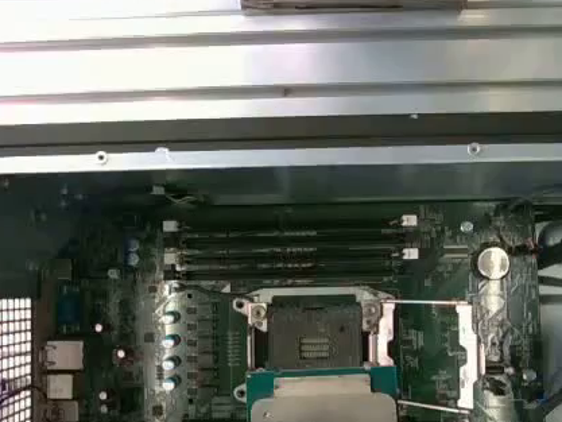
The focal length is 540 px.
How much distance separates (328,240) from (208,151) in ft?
0.514

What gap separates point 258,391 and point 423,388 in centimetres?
20.4

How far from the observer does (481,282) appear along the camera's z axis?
13.16 inches

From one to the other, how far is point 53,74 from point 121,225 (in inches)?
5.07

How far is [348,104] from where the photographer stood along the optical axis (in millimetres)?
376

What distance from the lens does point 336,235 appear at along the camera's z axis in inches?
13.42

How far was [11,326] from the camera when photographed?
28.5 centimetres

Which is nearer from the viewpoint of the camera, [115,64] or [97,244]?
[97,244]

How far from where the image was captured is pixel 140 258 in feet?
1.135

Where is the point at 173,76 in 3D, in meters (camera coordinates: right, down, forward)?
(-0.076, -0.095, 0.388)

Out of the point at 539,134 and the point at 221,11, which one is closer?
the point at 539,134

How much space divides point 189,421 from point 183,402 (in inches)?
0.48

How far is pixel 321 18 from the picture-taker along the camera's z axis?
1.277 feet

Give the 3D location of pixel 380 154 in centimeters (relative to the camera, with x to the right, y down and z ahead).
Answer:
(3.7, -2.1, 19.8)

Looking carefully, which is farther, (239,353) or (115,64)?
(115,64)

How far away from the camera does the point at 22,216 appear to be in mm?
252

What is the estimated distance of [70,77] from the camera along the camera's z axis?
1.277 ft
